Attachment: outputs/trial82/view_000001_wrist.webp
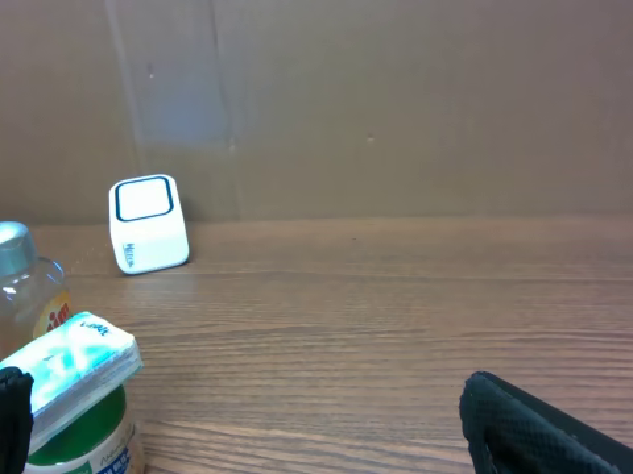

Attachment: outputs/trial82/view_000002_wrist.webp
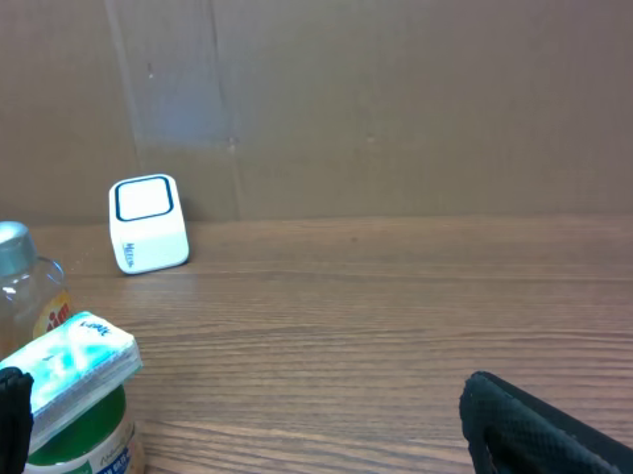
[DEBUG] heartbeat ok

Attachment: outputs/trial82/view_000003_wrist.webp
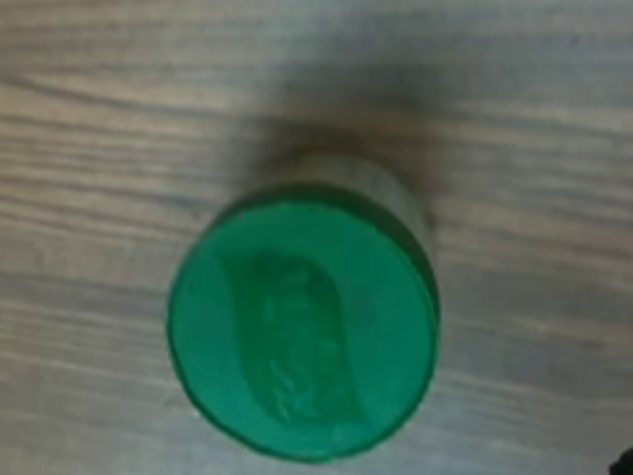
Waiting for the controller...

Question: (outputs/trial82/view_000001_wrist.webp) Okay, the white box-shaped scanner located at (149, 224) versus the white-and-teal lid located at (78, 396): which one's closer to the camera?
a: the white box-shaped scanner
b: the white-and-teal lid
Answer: b

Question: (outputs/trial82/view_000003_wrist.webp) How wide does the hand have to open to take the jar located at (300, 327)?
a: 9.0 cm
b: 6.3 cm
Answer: b

